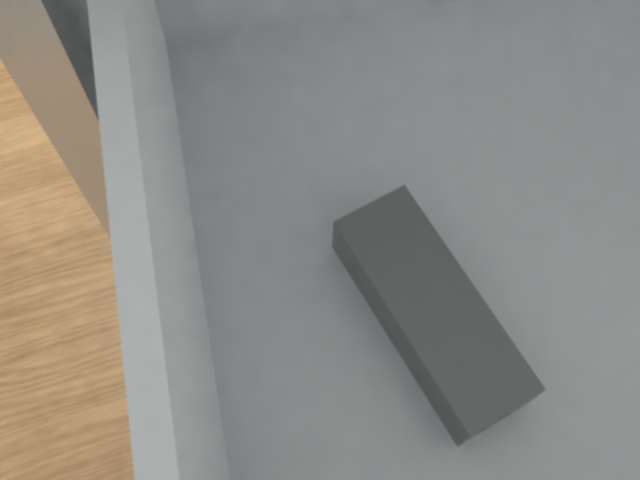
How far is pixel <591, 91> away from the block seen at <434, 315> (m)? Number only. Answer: 0.125
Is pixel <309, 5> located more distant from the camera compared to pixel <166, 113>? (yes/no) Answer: Yes
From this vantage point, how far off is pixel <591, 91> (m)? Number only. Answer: 0.308
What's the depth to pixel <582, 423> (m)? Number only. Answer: 0.256
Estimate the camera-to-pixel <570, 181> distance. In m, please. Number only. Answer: 0.292
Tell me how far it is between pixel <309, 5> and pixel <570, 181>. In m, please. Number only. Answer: 0.123
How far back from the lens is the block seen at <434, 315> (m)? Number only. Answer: 0.248
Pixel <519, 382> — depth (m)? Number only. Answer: 0.239
